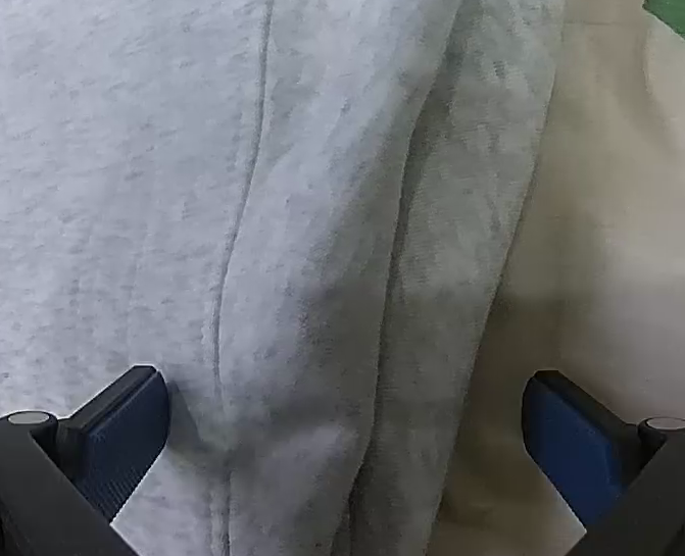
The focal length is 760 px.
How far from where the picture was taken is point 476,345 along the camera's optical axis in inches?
5.94

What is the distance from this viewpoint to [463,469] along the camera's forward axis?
0.521 feet

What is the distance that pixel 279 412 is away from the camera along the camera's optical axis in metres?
0.13

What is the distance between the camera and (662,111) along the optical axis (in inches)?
5.22

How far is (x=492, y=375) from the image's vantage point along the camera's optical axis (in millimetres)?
154

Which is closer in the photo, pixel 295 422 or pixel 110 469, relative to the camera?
pixel 110 469

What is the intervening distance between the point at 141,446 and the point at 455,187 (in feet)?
0.25

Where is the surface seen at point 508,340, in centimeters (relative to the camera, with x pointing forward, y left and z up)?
(15.2, -3.3, -1.3)

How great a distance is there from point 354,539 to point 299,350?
4.0 cm

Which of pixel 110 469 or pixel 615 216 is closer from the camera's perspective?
pixel 110 469

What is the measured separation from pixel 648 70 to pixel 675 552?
3.88 inches

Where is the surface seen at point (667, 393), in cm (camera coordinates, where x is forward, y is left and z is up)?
(13.0, -5.9, -2.2)

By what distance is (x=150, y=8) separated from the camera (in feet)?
0.58

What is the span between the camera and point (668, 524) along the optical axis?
0.07 m

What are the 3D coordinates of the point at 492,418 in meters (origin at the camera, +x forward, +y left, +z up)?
(0.154, -0.031, -0.029)

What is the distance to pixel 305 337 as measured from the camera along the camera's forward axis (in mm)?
134

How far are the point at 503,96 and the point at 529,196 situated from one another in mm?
21

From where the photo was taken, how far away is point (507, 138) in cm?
14.6
